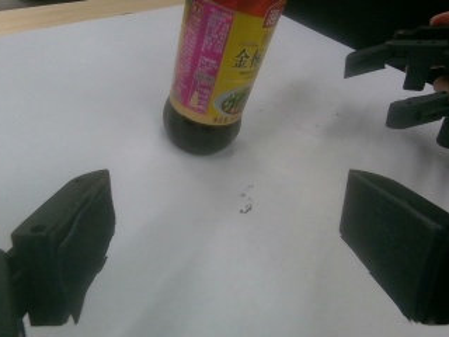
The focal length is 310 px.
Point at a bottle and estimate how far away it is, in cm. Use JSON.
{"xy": [228, 25], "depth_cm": 17.9}
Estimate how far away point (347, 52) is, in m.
0.503
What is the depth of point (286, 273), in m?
0.200
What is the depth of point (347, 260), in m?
0.216
